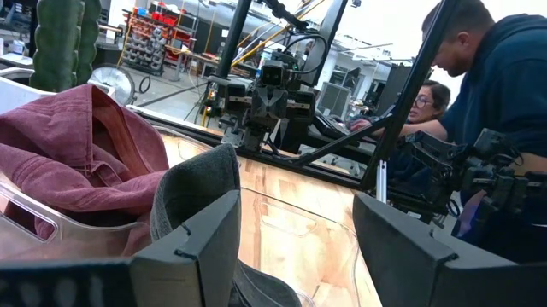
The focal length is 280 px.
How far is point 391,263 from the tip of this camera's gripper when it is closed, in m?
0.040

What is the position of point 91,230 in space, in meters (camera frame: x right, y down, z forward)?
(-0.168, 0.068, 0.248)

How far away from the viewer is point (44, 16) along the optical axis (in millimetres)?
345

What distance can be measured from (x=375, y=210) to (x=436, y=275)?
2.9 cm

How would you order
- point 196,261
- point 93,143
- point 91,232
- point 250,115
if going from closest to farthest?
point 196,261 < point 91,232 < point 93,143 < point 250,115

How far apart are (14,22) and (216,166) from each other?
4.744m

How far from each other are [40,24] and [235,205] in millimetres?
423

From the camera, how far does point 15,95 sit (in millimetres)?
333

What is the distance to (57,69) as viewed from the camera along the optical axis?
1.209 ft

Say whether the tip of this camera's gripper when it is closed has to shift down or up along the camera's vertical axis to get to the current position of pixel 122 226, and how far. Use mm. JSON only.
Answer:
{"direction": "down", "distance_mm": 48}

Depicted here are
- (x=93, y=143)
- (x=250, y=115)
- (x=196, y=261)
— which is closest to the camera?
(x=196, y=261)

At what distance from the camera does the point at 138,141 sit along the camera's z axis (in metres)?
0.400

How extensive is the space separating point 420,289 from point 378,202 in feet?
0.109

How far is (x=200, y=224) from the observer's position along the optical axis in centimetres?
7.5

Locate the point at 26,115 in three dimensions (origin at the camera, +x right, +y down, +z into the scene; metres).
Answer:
(-0.252, -0.041, 0.277)

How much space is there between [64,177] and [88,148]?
49 mm

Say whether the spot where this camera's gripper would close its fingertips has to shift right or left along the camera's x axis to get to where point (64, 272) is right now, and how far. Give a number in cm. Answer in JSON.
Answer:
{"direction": "left", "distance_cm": 3.7}

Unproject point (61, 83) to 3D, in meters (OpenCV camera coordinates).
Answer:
(-0.294, -0.099, 0.375)

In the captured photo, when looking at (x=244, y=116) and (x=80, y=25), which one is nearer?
(x=80, y=25)

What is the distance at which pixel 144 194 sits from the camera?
0.906 feet

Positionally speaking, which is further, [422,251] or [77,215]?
[77,215]

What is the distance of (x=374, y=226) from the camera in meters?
0.088

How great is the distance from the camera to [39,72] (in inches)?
14.43

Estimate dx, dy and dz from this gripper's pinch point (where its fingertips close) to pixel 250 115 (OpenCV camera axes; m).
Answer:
(-0.079, -0.130, 0.645)

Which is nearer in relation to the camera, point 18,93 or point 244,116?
point 18,93

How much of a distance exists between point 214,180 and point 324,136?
0.943 m

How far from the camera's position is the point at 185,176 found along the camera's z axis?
167 mm
